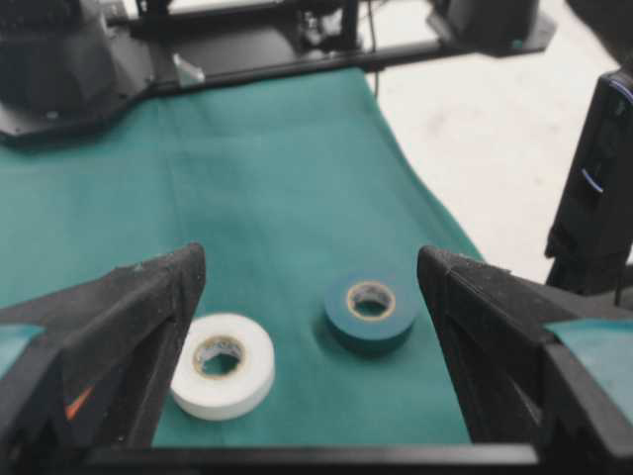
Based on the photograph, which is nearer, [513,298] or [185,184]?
[513,298]

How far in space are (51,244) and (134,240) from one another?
0.230ft

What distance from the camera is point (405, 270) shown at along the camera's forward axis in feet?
1.726

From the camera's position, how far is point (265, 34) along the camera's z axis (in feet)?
2.611

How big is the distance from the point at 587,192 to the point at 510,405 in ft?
0.776

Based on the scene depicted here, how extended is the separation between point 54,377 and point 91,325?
1.4 centimetres

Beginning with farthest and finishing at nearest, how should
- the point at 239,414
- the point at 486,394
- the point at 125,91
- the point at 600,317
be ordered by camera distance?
the point at 125,91 → the point at 239,414 → the point at 486,394 → the point at 600,317

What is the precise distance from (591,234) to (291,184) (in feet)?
1.039

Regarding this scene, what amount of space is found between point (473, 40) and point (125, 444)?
28.31 inches

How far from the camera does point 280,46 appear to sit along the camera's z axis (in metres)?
0.775

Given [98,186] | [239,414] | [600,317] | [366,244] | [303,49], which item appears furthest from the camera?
[303,49]

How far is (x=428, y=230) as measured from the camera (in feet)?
1.836

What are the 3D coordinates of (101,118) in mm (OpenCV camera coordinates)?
(-211, -116, 641)

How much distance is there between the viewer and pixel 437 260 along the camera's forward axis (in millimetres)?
148

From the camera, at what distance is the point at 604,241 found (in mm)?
341

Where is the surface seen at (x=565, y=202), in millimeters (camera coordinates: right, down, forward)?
(144, -17, 351)

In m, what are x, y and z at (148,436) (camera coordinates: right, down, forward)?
(-0.033, 0.042, 0.129)

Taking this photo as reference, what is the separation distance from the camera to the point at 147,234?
553mm

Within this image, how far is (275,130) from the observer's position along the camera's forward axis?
2.177ft

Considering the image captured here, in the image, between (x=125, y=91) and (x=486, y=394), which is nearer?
(x=486, y=394)

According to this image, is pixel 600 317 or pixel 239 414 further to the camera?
pixel 239 414

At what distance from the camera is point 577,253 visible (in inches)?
13.94

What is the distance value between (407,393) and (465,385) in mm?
323
